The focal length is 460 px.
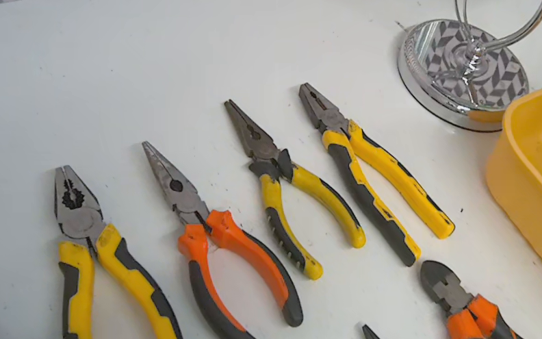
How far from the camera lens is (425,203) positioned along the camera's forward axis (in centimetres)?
35.3

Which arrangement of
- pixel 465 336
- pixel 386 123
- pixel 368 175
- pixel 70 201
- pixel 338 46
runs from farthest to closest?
pixel 338 46, pixel 386 123, pixel 368 175, pixel 70 201, pixel 465 336

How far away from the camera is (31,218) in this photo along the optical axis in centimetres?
34.2

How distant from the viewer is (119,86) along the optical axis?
0.413m

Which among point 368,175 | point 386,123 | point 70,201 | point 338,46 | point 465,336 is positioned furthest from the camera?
point 338,46

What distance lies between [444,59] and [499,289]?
0.743ft

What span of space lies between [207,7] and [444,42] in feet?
0.834

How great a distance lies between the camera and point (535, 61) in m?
0.506

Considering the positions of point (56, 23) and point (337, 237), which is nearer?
point (337, 237)

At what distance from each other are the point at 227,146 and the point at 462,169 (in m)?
0.209

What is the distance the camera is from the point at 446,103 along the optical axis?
1.392ft

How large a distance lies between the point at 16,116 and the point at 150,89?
0.315 feet

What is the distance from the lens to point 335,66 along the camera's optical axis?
458 mm

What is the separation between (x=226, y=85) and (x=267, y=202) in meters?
0.129

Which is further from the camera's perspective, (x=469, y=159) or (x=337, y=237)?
(x=469, y=159)

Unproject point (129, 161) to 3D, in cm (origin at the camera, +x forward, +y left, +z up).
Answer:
(37.1, 10.0, 0.6)

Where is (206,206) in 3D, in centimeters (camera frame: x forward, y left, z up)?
(34.2, 4.1, -2.4)

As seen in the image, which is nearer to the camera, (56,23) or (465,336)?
(465,336)

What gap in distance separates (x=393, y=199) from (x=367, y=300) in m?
0.086

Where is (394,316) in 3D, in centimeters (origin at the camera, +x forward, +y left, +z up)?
(31.8, -8.9, -9.6)

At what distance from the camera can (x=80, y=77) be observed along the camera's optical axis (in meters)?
0.413

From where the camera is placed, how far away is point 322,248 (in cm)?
34.2

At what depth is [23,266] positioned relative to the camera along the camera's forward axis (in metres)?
0.323
